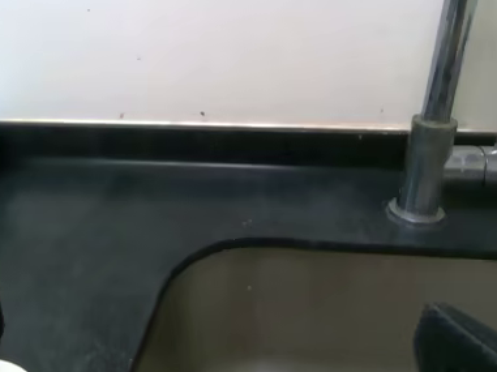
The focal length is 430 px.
[request] The faucet @ x=414, y=206: left or right of the hand?
[reply] right
[request] Could you estimate how far the faucet @ x=414, y=206 is from the camera? Give it in centimeters. Just the number.
[reply] 38.7
